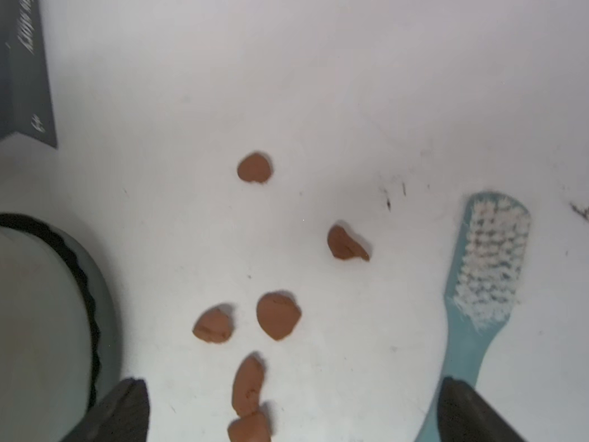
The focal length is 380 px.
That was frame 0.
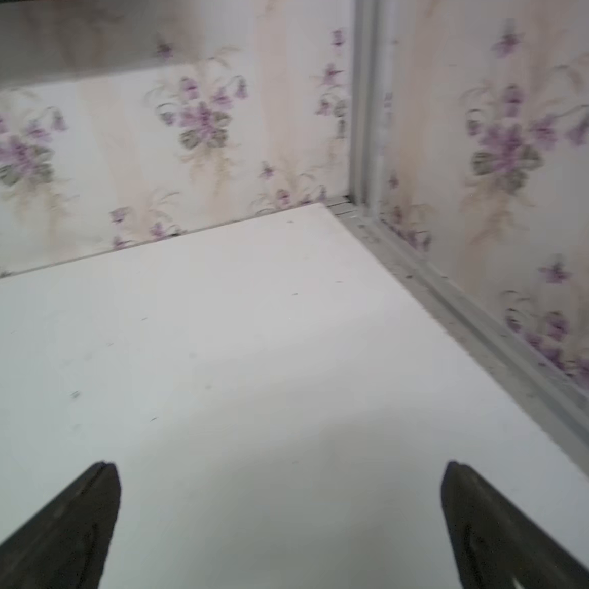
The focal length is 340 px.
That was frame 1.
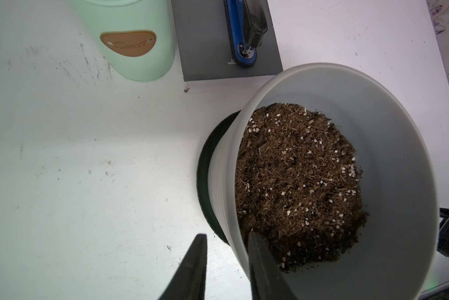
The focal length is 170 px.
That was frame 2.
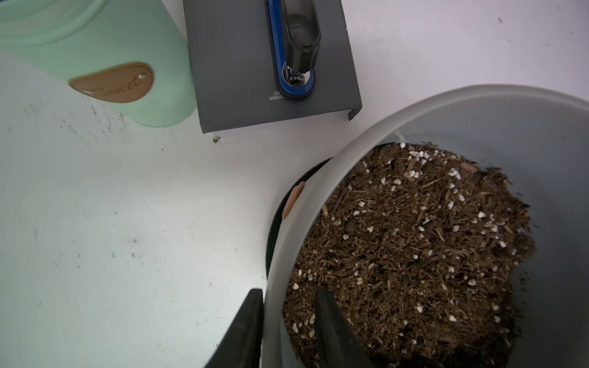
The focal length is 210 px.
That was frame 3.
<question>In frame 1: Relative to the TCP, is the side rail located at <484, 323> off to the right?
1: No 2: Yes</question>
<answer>2</answer>
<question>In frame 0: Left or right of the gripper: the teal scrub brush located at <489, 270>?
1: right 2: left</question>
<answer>1</answer>
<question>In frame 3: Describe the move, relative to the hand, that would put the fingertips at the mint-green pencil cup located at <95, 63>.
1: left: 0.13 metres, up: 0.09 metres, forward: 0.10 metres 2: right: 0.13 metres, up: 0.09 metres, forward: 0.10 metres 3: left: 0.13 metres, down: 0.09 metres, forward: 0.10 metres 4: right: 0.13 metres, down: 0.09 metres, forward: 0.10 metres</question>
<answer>1</answer>
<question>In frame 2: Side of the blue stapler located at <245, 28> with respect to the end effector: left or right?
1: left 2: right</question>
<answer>2</answer>
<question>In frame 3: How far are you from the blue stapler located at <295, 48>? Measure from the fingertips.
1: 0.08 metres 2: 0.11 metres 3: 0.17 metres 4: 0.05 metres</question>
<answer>3</answer>
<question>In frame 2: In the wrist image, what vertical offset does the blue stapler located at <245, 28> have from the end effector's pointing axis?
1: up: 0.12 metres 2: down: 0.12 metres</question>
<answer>1</answer>
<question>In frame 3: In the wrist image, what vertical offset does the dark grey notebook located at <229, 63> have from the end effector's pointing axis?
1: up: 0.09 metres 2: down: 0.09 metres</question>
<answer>1</answer>
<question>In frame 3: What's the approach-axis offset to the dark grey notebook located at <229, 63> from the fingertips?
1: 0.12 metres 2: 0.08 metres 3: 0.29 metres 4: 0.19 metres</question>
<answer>4</answer>
